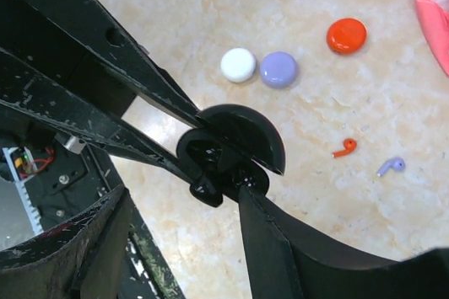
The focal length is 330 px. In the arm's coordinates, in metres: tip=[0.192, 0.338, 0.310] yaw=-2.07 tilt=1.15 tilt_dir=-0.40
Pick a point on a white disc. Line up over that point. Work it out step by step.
White disc: at (239, 62)
Spot straight below the gripper: (186, 190)
Error right in the image ≈ 0.007 m
Error up in the image ≈ 0.212 m
Image right, in the arm's axes = (cos(yaw), sin(yaw)) = (cos(-2.07), sin(-2.07)) = (-0.479, -0.878)
Image up, in the arm's axes = (-sin(yaw), cos(yaw)) = (0.878, -0.479)
Move = error right × image right + error up × image up = 0.007 × (-0.479, -0.878) + 0.212 × (0.878, -0.479) = (0.183, -0.108) m
Goal = tip + move = (0.192, 0.338) + (0.183, -0.108) = (0.375, 0.230) m
Length of the move = √(0.183² + (-0.108)²) = 0.212 m
Lined up already (within 0.02 m)? 0.212 ≥ 0.02, so no
